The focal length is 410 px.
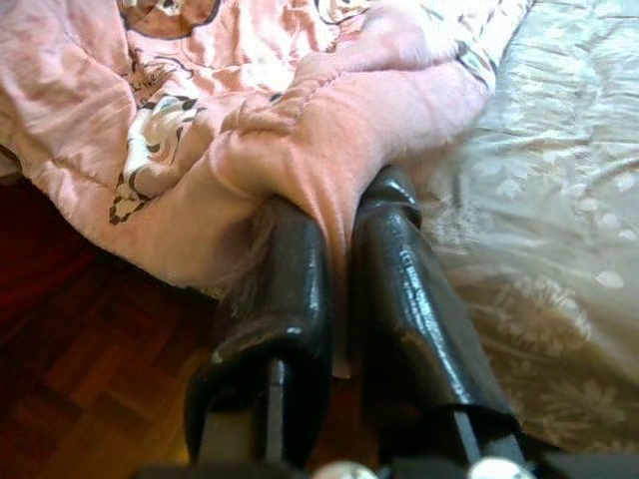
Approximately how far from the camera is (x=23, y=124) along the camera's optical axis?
49.2cm

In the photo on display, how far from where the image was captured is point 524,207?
1.438 feet

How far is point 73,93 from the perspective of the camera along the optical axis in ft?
1.644

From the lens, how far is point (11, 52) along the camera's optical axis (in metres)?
0.484

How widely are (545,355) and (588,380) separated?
4.8cm

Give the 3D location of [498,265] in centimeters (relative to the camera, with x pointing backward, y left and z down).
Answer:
(-40.5, -18.8, 3.0)

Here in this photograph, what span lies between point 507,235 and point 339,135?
39.5 cm

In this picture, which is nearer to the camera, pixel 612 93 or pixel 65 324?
pixel 612 93

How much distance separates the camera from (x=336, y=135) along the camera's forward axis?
8.1 cm

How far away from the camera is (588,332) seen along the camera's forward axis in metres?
0.372

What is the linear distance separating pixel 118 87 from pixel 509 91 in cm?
52.9

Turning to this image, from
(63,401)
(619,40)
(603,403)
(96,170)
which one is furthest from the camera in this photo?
(63,401)

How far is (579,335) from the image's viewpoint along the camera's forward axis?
1.225ft

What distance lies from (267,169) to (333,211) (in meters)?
0.018

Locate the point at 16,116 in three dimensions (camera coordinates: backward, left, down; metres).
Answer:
(-0.491, 0.372, -0.150)

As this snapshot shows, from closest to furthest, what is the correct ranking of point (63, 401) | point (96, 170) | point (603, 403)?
1. point (603, 403)
2. point (96, 170)
3. point (63, 401)

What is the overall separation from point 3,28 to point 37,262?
0.510 metres

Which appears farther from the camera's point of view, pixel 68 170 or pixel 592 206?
pixel 68 170

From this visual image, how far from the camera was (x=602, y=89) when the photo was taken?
1.781ft

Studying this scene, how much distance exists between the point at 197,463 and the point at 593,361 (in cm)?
43.5

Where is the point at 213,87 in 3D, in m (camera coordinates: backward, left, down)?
(-0.518, 0.135, -0.196)

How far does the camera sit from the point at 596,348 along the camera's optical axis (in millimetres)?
369

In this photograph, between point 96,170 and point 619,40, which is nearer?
point 96,170
